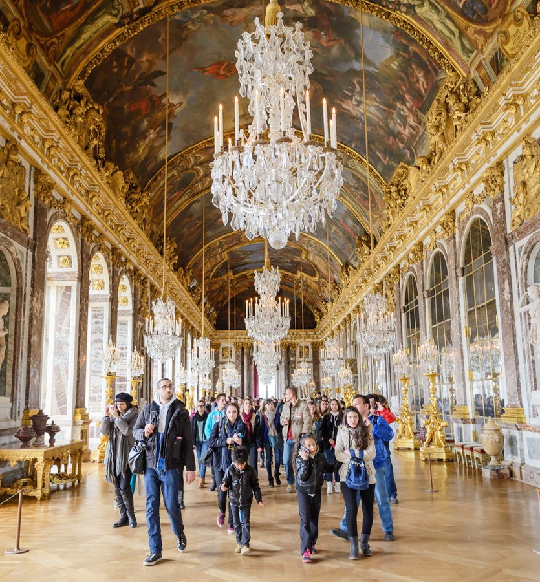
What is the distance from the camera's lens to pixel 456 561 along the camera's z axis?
493 cm

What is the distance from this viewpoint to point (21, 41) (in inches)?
383

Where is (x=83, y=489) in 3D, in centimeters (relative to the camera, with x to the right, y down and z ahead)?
(-312, 333, 922)

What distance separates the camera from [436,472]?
35.3ft

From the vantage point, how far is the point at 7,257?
939cm

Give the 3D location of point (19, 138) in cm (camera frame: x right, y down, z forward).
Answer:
(-448, -273, 984)

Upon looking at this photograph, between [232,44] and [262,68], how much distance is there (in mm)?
8160

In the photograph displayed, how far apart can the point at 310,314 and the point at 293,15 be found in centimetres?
3128

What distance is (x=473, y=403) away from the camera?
12016 millimetres

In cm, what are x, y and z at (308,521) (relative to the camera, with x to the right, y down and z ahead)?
(36, 215, 513)

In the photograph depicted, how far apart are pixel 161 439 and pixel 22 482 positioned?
4.54 metres

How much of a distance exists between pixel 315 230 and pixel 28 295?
18.8 meters

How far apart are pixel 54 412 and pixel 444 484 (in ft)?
28.5

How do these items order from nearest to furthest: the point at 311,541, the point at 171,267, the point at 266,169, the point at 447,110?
the point at 311,541
the point at 266,169
the point at 447,110
the point at 171,267

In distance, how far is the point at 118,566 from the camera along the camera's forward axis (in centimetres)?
493

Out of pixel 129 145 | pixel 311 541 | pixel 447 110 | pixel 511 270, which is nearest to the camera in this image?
pixel 311 541

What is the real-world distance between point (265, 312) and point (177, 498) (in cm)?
912

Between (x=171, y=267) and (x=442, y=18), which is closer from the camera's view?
(x=442, y=18)

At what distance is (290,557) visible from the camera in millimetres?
5211

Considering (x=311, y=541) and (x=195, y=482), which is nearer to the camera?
(x=311, y=541)

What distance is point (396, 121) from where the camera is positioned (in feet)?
49.7

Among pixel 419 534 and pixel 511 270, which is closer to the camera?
pixel 419 534

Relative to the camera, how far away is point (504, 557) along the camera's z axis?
504cm
